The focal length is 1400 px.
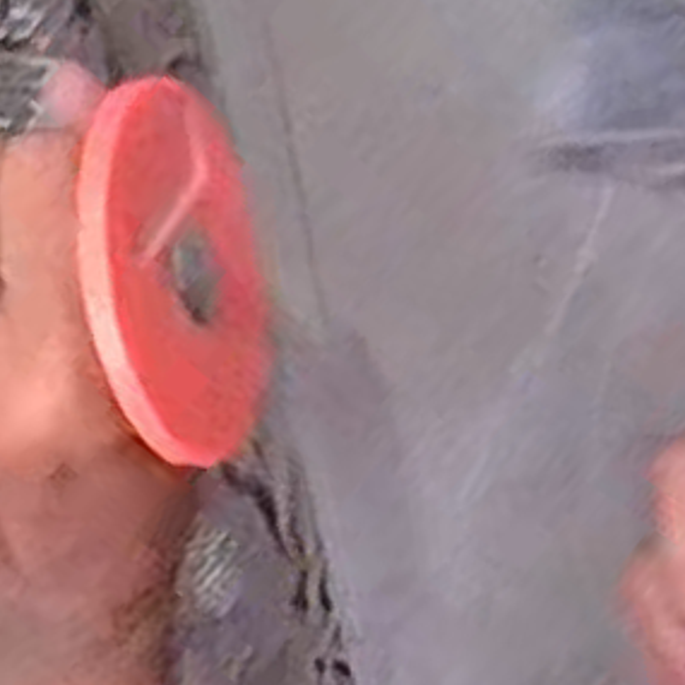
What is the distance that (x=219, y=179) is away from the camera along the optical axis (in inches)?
12.50

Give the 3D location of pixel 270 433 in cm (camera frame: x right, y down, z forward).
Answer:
(-2.6, 3.3, 51.3)

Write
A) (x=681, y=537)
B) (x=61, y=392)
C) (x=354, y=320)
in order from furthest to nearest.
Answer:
(x=354, y=320) → (x=681, y=537) → (x=61, y=392)

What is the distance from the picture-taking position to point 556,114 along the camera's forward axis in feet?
0.788

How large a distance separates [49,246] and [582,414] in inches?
13.77

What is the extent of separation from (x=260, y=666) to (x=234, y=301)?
0.323 metres

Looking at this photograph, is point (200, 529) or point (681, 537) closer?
point (681, 537)

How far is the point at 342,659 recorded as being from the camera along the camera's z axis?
2.092ft

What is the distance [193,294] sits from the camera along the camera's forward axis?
0.301m

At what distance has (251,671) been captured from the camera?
60.1 centimetres

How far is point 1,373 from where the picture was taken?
0.274 metres

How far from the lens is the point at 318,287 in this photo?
456 mm

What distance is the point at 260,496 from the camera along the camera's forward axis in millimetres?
528

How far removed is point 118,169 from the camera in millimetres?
274

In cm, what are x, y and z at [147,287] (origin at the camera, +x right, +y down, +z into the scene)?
(-3.7, -1.0, 28.0)

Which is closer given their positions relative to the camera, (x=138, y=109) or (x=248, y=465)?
(x=138, y=109)

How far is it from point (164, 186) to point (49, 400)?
49mm

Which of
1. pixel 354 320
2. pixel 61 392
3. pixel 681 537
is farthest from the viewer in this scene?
pixel 354 320

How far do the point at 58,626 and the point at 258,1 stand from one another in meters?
0.170

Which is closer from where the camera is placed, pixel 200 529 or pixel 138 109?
pixel 138 109

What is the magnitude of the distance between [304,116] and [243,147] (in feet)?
0.064

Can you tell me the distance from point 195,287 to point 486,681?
1.702 feet

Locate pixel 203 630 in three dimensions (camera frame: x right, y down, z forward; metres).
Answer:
(-0.056, 0.116, 0.565)
